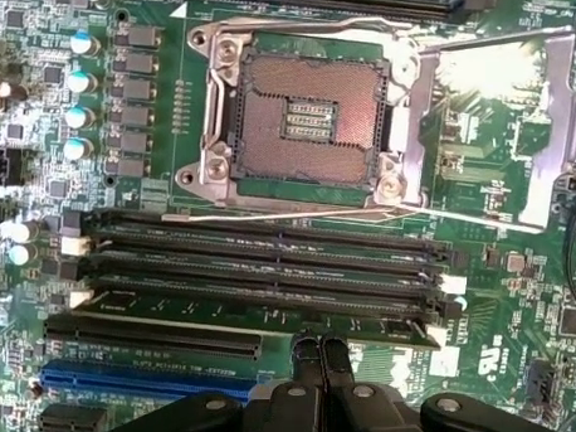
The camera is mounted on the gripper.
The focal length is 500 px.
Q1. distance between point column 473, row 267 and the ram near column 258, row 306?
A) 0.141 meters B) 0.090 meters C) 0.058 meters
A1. B

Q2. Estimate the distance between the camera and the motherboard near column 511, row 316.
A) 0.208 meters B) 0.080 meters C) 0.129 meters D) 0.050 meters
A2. A

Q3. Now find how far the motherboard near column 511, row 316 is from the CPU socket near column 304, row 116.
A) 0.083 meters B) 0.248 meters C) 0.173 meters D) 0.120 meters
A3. D

